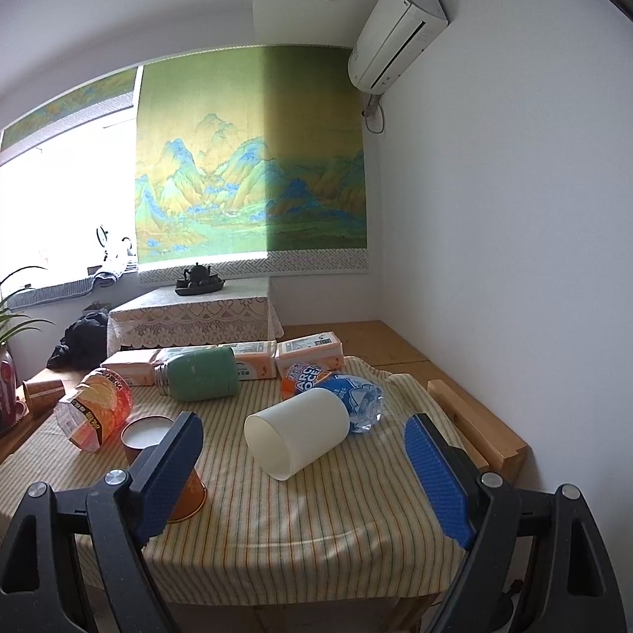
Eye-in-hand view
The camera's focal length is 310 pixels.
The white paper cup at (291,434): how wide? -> ~0.066 meters
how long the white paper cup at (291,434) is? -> ~0.110 meters
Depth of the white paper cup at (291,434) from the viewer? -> ~0.267 meters
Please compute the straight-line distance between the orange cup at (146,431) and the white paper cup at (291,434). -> ~0.131 meters
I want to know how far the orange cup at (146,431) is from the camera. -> ~0.231 meters
